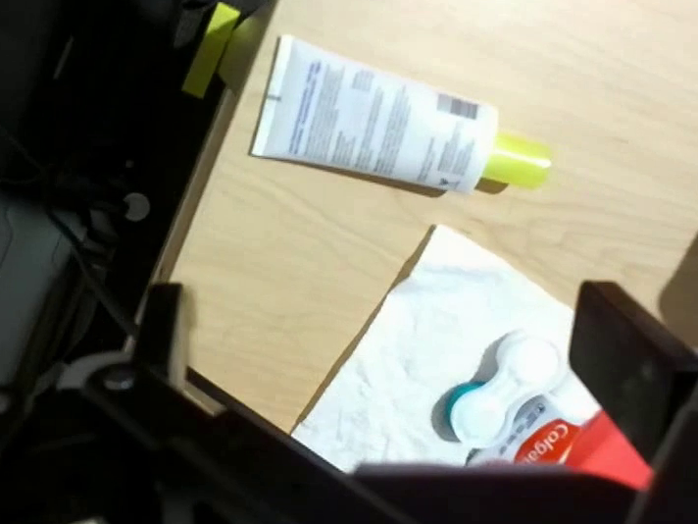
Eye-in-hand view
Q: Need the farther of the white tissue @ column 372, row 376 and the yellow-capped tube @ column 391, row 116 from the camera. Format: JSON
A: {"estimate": "white tissue"}
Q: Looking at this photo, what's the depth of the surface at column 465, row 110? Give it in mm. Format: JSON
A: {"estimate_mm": 313}
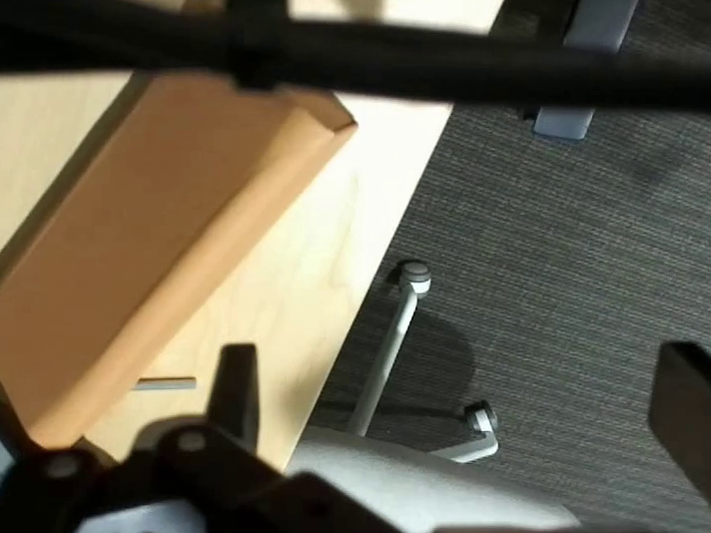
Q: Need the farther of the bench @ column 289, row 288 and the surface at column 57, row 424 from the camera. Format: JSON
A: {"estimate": "bench @ column 289, row 288"}
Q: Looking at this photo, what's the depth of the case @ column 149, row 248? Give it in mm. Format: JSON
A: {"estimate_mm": 250}
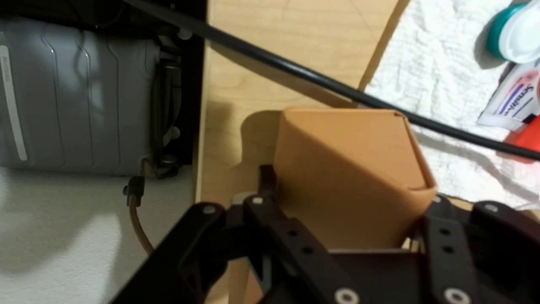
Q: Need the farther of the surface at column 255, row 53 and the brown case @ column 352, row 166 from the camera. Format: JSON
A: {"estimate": "surface at column 255, row 53"}
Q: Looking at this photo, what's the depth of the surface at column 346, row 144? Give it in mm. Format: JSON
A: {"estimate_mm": 126}
